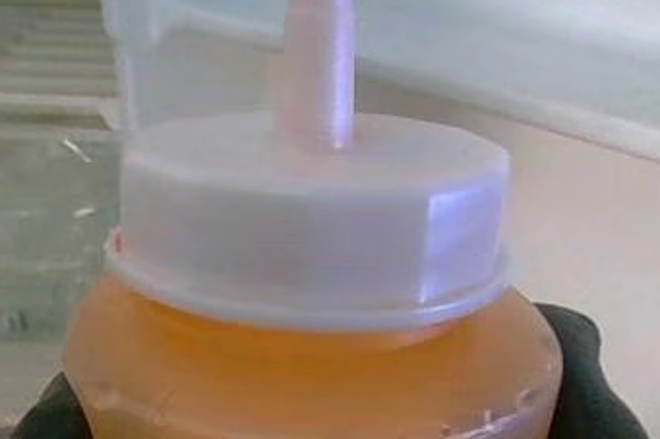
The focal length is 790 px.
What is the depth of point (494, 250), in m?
0.065
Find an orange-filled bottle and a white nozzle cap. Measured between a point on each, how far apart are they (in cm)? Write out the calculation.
Orange-filled bottle: at (312, 370), depth ≈ 6.2 cm
White nozzle cap: at (312, 215), depth ≈ 5.7 cm
Offset across the image ≈ 1.1 cm
Depth offset = 6.2 - 5.7 = 0.5 cm
Straight-line distance = √(offset across the image² + depth offset²) = √(1.1² + 0.5²) = 1.2 cm
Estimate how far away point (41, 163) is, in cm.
60.1
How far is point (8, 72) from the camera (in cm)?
59.6
